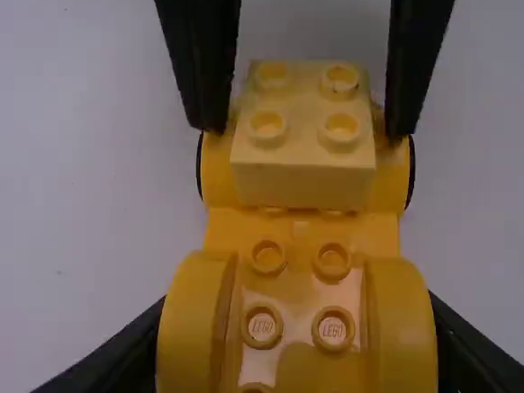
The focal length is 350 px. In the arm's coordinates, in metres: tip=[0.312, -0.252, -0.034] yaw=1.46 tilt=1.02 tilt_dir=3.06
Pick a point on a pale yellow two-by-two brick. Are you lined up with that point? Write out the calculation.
Pale yellow two-by-two brick: pixel (303, 178)
Spot straight below the gripper: (297, 307)
Error right in the image ≈ 0.003 m
Error up in the image ≈ 0.025 m
Image right, in the arm's axes = (cos(yaw), sin(yaw)) = (cos(1.46), sin(1.46)) = (0.111, 0.994)
Image up, in the arm's axes = (-sin(yaw), cos(yaw)) = (-0.994, 0.111)
Move = error right × image right + error up × image up = 0.003 × (0.111, 0.994) + 0.025 × (-0.994, 0.111) = (-0.025, 0.006) m
Goal = tip + move = (0.312, -0.252) + (-0.025, 0.006) = (0.287, -0.246) m
Distance to move = √((-0.025)² + 0.006²) = 0.026 m
Lined up (within 0.02 m)? 0.026 ≥ 0.02, so no
